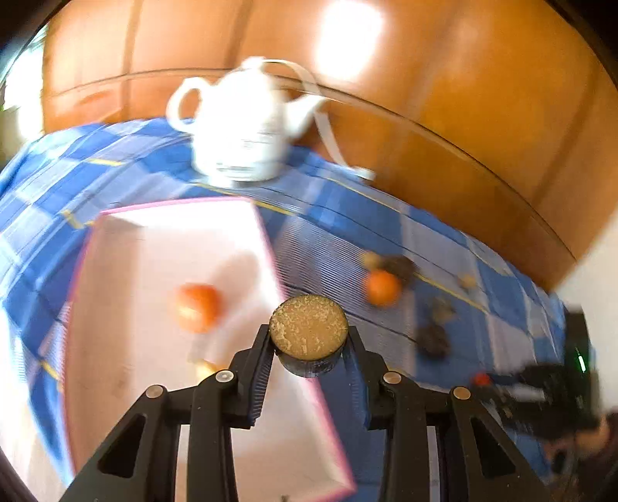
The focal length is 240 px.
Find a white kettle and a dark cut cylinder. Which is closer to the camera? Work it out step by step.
White kettle: pixel (243, 126), depth ~ 25.8 cm
Dark cut cylinder: pixel (308, 328), depth ~ 10.3 cm
Compare the depths: 10.3 < 25.8
Closer to the camera: dark cut cylinder
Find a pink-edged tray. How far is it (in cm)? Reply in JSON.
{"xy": [127, 344], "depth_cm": 14.6}
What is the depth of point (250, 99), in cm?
24.3
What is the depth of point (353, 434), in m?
0.153
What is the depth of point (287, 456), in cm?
13.0
